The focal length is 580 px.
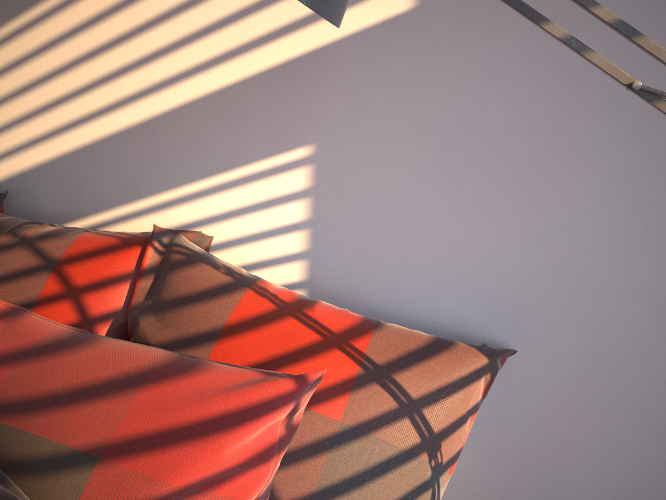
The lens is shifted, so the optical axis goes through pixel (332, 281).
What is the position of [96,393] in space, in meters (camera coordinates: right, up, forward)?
(-0.35, -0.17, 0.86)

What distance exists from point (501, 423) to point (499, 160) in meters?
0.54

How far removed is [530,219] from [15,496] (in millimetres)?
939

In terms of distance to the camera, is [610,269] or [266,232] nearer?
[610,269]

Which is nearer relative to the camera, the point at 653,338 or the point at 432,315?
the point at 653,338

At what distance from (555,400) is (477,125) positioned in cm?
56

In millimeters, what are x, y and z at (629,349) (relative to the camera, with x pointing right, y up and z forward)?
(553, -127, 1073)

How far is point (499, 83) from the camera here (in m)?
1.05

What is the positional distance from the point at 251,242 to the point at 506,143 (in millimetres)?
611

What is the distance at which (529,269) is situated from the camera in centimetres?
111

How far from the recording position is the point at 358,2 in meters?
1.11

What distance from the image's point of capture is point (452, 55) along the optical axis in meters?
1.07

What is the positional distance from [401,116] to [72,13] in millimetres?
874

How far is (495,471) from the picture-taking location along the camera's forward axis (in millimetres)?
1249

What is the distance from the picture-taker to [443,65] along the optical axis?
1.08 meters

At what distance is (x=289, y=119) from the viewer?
1.24 metres

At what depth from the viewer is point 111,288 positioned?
120 centimetres

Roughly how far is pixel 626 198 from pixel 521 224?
181 millimetres

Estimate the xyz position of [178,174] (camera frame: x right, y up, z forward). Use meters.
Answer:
(-0.37, 0.26, 1.39)

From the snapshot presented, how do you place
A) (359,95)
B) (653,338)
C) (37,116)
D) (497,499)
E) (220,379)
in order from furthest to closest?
(37,116), (497,499), (359,95), (653,338), (220,379)

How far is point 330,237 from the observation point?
1.27 meters

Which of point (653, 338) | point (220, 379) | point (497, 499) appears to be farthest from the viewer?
point (497, 499)

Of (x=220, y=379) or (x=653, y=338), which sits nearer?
(x=220, y=379)
